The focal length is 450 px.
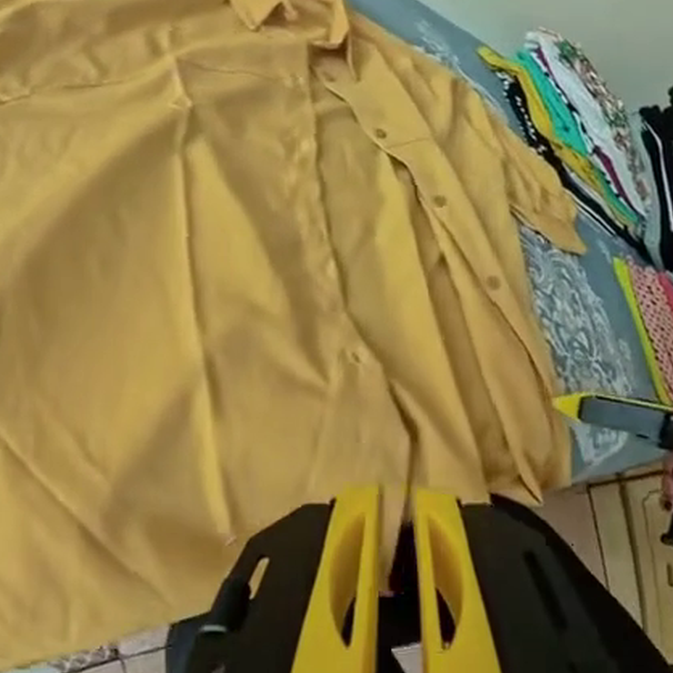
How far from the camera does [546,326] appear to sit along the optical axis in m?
0.569

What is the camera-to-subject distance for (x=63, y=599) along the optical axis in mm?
170

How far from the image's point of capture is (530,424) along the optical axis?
1.350ft

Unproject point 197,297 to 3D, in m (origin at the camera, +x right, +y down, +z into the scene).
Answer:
(-0.086, -0.028, 0.286)

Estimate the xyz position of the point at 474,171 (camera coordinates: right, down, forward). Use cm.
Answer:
(17.3, -23.0, 59.4)

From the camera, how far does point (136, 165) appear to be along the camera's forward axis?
30.9cm

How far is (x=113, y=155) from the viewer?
0.304 meters

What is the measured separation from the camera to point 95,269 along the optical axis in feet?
0.844

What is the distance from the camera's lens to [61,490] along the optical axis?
192 millimetres

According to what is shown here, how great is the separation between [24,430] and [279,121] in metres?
0.352

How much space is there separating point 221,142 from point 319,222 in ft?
0.352

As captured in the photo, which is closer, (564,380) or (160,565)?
(160,565)

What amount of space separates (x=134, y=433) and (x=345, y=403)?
0.135m

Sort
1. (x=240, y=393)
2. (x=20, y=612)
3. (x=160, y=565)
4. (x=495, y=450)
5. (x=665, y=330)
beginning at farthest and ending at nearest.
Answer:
(x=665, y=330)
(x=495, y=450)
(x=240, y=393)
(x=160, y=565)
(x=20, y=612)

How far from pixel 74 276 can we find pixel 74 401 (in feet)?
0.252

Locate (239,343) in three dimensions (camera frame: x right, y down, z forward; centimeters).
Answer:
(-5.9, 0.3, 28.2)

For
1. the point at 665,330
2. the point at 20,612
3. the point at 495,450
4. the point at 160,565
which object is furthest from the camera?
the point at 665,330

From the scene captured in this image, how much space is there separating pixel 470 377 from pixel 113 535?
324 mm

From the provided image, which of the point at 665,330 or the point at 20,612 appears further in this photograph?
the point at 665,330

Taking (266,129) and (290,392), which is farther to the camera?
(266,129)

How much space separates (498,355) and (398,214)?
17.0 centimetres

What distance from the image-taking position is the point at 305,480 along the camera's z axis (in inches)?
10.43

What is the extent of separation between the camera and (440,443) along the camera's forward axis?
0.331m
